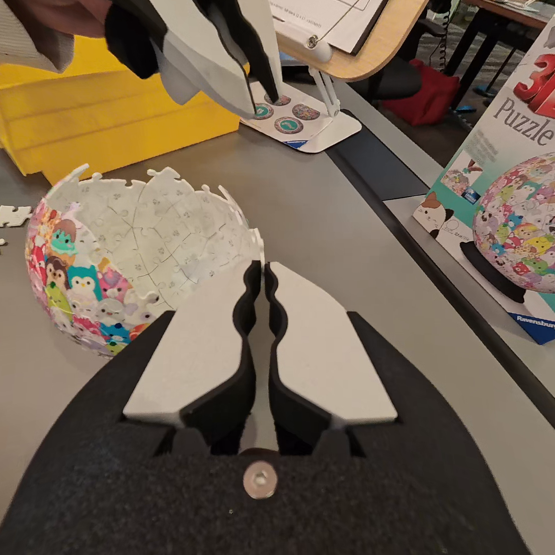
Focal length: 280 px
Query: From this vantage point, how far off is the yellow bin at x=93, y=123? Give it in cm. Just the number.
Result: 28.0
Query: Given 34 cm, is the half-built puzzle ball at x=133, y=253 nearer the camera than that? True or false?
Result: True.
Query: Would you say pixel x=429, y=369 lies more than 10 cm from where the camera is? True or false?
Result: True.
Query: Find the distance between pixel x=477, y=77 and the camera. Give it in cm. Just the number.
Result: 305.5
Query: Give an estimate of the distance between the half-built puzzle ball at x=133, y=253 and the yellow bin at x=93, y=123. Give it in cm. Just the number.
Result: 19.8
Query: Say the depth of pixel x=553, y=458. Give it in cm. Just the number.
Result: 21.6
Query: From this vantage point, how far off is pixel x=480, y=80? Give it in cm. Just the number.
Result: 301.1
Query: I want to know how far pixel x=545, y=374 is from the camera. Give it in cm. Just the number.
Result: 26.1
